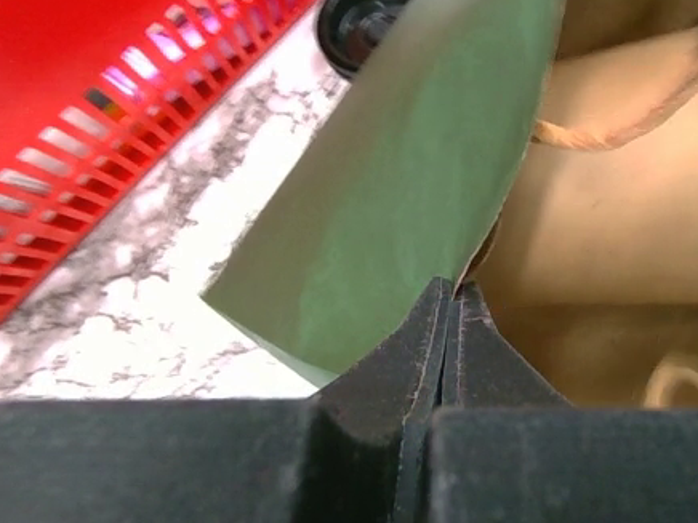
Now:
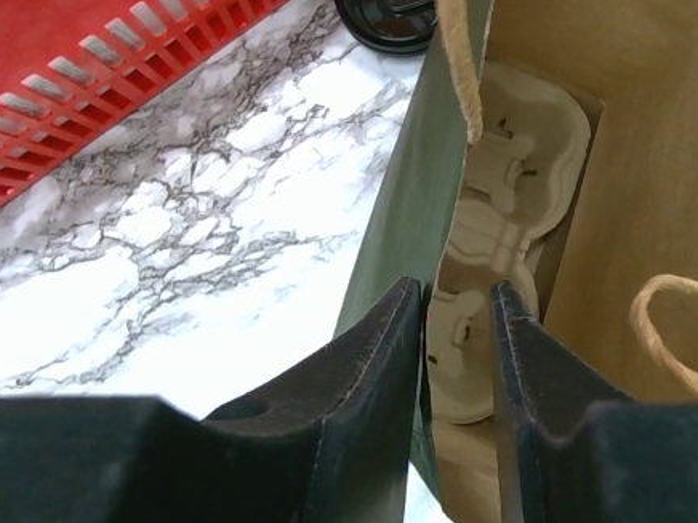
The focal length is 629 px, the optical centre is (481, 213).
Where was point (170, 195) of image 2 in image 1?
[116, 326]
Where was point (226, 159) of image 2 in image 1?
[166, 280]
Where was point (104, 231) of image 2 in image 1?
[57, 374]
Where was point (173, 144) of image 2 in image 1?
[114, 274]
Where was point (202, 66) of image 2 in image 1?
[134, 194]
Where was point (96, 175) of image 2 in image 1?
[44, 320]
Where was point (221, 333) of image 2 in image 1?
hidden
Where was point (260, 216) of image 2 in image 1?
[205, 331]
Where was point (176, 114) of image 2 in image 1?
[114, 245]
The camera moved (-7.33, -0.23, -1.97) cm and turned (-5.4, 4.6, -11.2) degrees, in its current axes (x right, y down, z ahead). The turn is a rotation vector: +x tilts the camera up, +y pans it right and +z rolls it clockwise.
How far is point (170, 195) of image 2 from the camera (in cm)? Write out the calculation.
Match in image 1: (116, 326)
Lens distortion: small
With the camera's turn undone = (116, 326) rotated by (5.4, -4.6, 11.2) degrees = (38, 189)
Shift in x = 38 − 170 = -132 px
Pixels from centre = 38 − 481 = -443 px
Depth = (focal length × move right − pixels from centre × move ahead) ÷ shift = (629 × (-7.33) − (-443) × (-1.97)) ÷ (-132) = (-4610.57 − 872.71) ÷ (-132) = -5483.28 ÷ (-132) = 41.5 cm
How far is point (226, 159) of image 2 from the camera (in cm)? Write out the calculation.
Match in image 1: (166, 280)
Lens distortion: small
With the camera's turn undone = (166, 280) rotated by (5.4, -4.6, 11.2) degrees = (99, 152)
Shift in x = 99 − 226 = -127 px
Pixels from centre = 99 − 481 = -382 px
Depth = (focal length × move right − pixels from centre × move ahead) ÷ shift = (629 × (-7.33) − (-382) × (-1.97)) ÷ (-127) = (-4610.57 − 752.54) ÷ (-127) = -5363.11 ÷ (-127) = 42.2 cm
